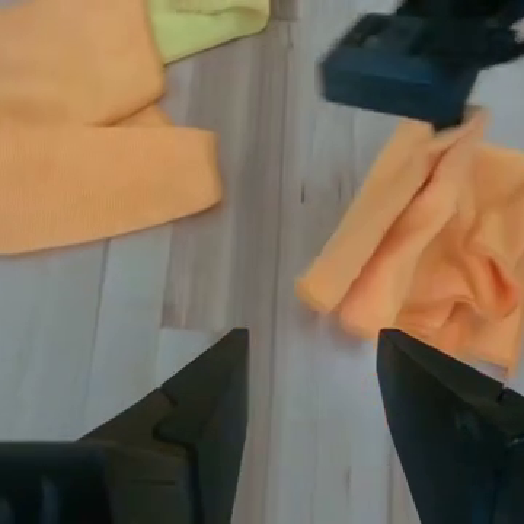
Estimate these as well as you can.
Suppose the photo fades out column by column, beginning on the left. Is the cloth at (424, 270) gone before the middle of the picture?
no
Relative to the cloth at (424, 270), is the camera's pointing error a leftward one?
yes
